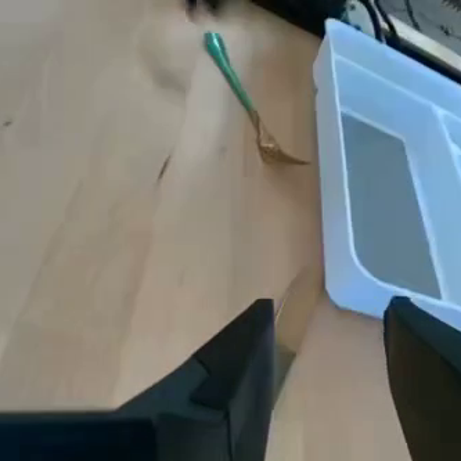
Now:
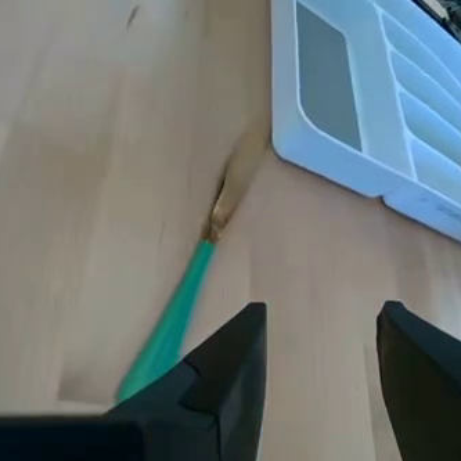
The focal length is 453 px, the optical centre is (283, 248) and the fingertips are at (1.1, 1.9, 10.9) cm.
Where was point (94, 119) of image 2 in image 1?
[113, 298]
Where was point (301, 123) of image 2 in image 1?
[361, 278]
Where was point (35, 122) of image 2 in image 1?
[37, 319]
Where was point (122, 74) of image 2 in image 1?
[151, 235]
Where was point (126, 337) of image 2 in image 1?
out of view
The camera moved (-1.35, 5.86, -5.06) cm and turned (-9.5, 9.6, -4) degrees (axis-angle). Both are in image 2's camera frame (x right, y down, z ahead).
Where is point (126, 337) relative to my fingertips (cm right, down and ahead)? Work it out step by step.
Match in image 1: out of view, so can't triangulate
Depth ~ 22.0 cm
Right of the camera = (x - centre x) * depth / focal length = (126 - 283) * 22.0 / 453 = -7.6 cm
Down from the camera = (y - centre y) * depth / focal length = (337 - 248) * 22.0 / 453 = 4.3 cm
From the fingertips = (right, down, depth) - fingertips = (-7.6, 4.3, 22.0) - (1.1, 1.9, 10.9) = (-8.7, 2.4, 11.1) cm
Between the fingers? no
